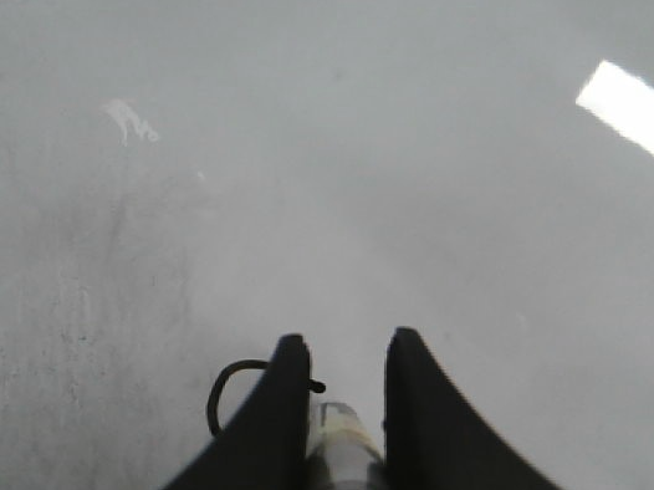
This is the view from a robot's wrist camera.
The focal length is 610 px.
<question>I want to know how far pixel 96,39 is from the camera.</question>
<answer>25.3 centimeters</answer>
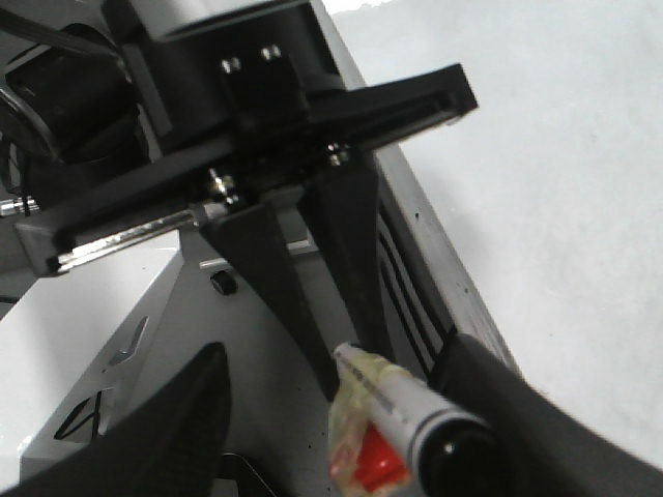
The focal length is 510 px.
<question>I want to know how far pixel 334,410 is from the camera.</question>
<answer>13.6 centimeters</answer>
